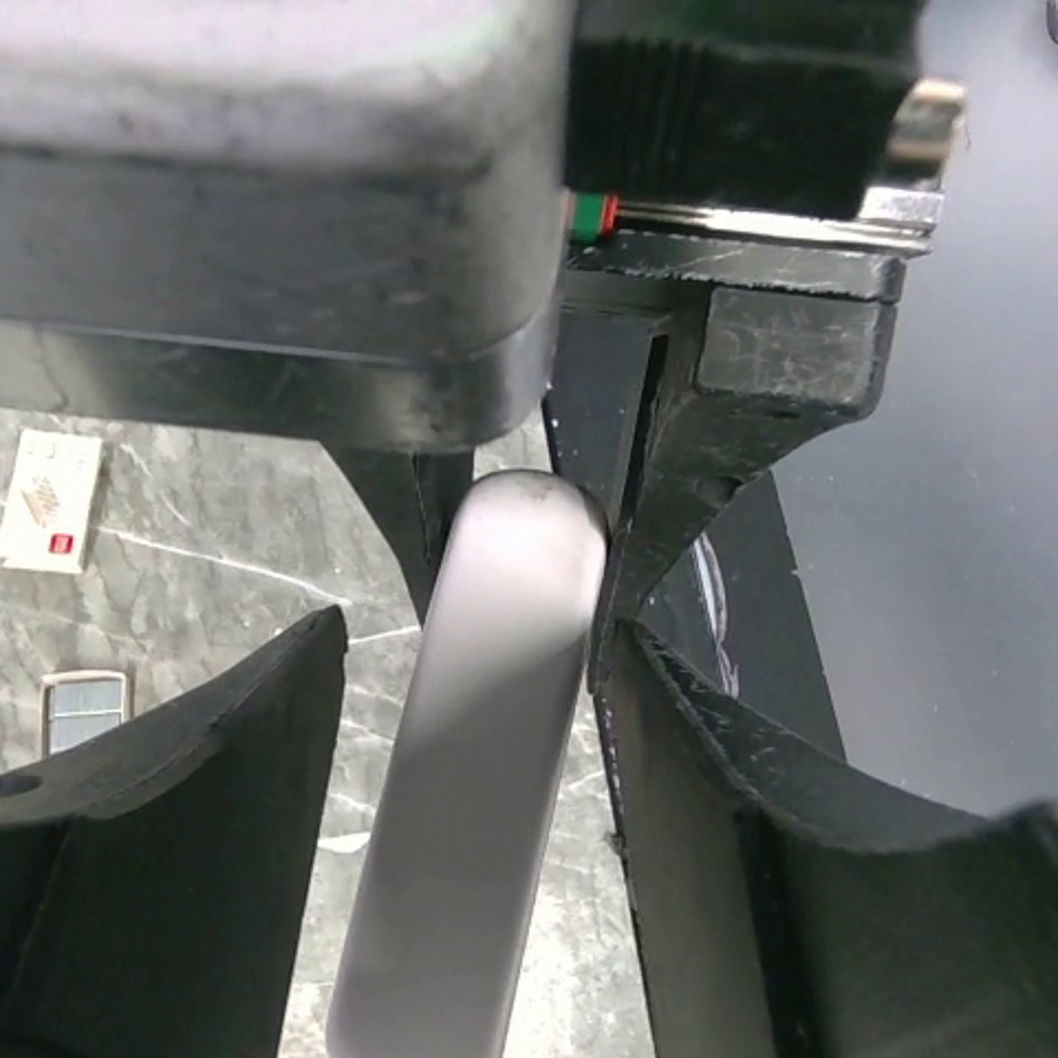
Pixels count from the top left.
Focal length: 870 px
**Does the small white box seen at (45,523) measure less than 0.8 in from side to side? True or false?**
False.

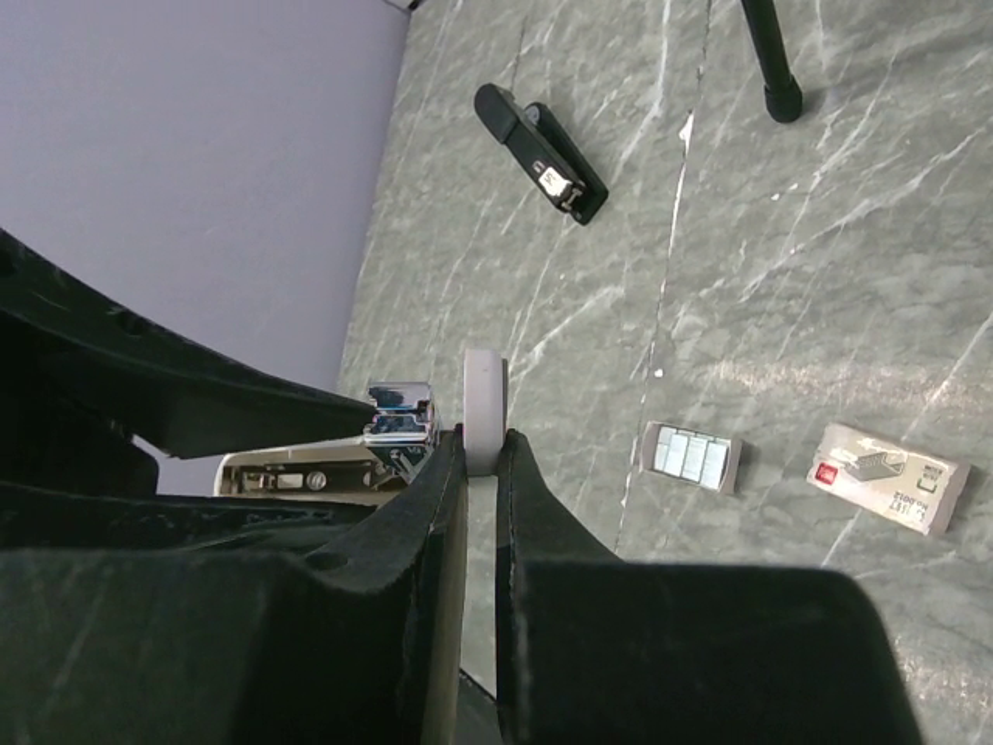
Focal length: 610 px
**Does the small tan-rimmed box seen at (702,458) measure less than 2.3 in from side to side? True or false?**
True.

